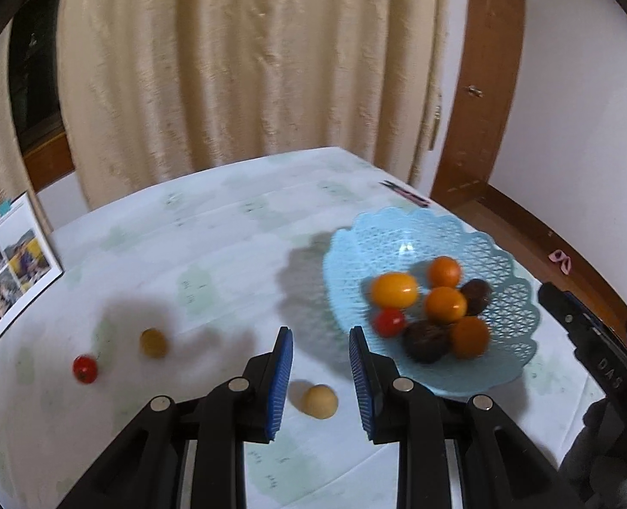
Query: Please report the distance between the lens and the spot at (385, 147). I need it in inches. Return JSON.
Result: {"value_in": 35.6}
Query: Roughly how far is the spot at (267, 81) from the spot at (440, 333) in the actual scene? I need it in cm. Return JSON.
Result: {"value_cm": 63.6}
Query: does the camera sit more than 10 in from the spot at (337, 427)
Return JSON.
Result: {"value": false}
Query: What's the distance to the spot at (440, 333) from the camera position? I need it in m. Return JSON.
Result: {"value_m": 0.200}
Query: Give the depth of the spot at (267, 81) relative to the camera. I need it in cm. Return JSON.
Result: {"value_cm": 53.9}
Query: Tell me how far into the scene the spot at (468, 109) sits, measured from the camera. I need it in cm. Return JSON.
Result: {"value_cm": 125.6}
